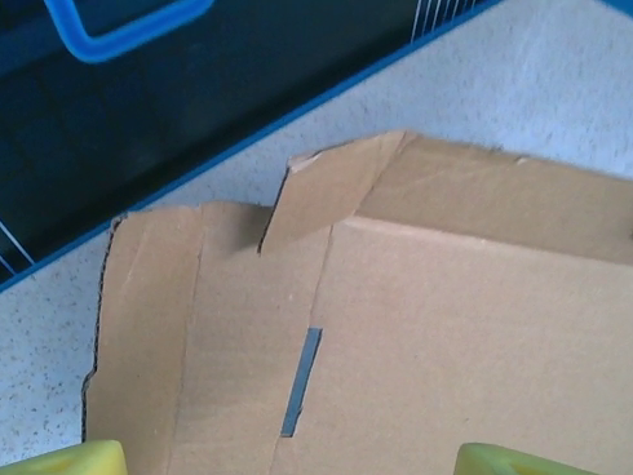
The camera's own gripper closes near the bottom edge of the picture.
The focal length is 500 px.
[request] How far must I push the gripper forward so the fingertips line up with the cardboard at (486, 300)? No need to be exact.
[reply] 14 cm
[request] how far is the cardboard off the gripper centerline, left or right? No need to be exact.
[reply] 9 cm to the right
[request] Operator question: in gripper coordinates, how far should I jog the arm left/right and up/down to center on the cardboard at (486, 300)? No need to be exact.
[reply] 9 cm to the right, 4 cm down
